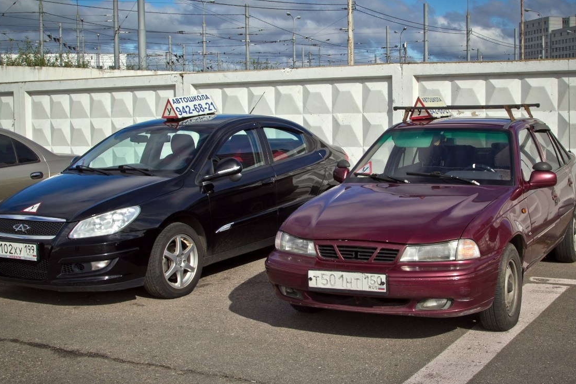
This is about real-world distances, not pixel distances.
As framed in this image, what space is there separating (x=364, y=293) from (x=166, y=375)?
52.9 inches

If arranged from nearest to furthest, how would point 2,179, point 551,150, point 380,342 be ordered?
point 380,342 → point 551,150 → point 2,179

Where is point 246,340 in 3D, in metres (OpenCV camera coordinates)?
(-0.29, 1.03, 4.70)

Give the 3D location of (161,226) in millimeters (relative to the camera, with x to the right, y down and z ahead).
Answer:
(-1066, 291, 5701)

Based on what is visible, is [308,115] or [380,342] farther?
[308,115]

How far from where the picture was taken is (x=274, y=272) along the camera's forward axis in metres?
4.82

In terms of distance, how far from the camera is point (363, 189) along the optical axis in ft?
18.0

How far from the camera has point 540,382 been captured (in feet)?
12.5

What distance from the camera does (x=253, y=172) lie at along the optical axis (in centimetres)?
685

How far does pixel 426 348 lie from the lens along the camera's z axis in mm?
4469

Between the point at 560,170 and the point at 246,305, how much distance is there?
10.7 ft

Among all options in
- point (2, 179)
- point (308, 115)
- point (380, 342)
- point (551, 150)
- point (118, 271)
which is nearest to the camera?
point (380, 342)

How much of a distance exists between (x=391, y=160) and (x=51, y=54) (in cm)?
2963

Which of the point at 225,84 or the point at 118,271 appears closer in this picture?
the point at 118,271

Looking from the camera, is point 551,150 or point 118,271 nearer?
point 118,271

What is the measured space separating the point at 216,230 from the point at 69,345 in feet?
6.51

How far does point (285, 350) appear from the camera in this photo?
14.7ft

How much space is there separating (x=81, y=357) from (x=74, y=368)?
0.63ft

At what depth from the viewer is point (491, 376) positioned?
3918mm

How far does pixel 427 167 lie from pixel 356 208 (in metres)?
1.06

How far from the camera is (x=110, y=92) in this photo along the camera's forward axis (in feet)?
43.1

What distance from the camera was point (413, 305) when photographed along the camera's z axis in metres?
4.38

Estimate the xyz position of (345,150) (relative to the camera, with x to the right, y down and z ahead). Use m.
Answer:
(0.96, -0.70, 11.28)
